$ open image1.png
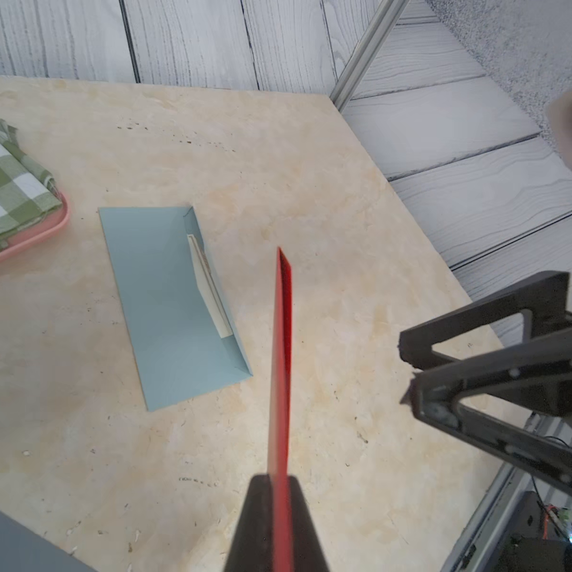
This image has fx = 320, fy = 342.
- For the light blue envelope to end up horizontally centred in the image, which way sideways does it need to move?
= right
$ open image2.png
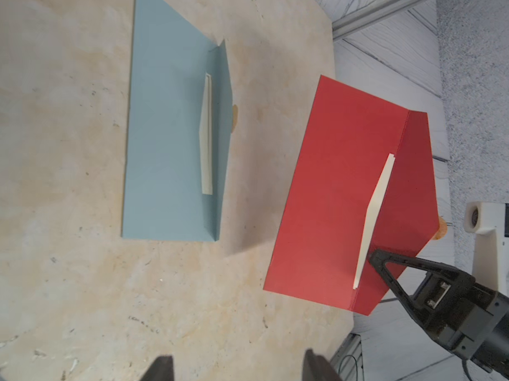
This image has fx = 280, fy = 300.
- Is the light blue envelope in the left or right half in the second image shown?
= left
